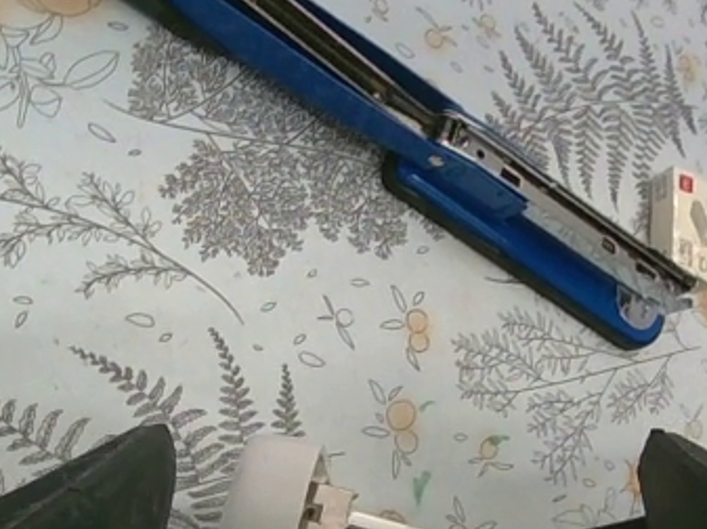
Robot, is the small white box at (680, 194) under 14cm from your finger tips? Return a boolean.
false
